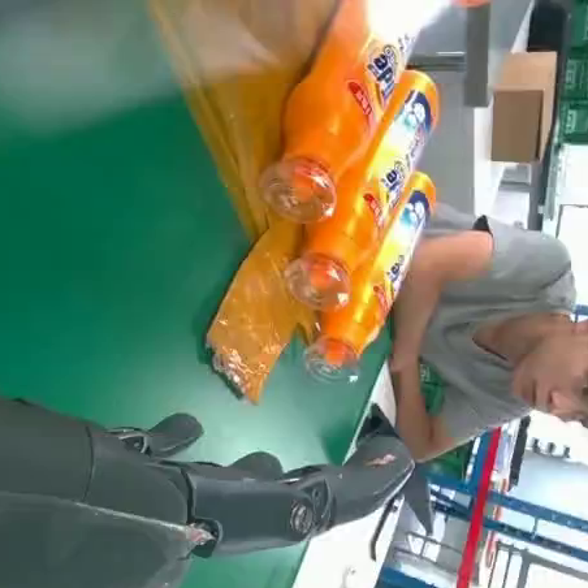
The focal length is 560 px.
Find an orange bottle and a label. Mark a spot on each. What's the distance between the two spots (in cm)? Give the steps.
Orange bottle: pixel (336, 104), depth: about 44.7 cm
Label: pixel (405, 233), depth: about 64.9 cm
Difference in the image plane: about 12.7 cm
Depth difference = 64.9 - 44.7 = 20.2 cm
Straight-line distance = sqrt(difference in the image plane^2 + depth difference^2) = sqrt(12.7^2 + 20.2^2) = 23.9 cm
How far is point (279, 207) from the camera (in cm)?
48.7
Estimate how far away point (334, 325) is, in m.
0.60
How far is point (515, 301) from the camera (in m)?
0.92
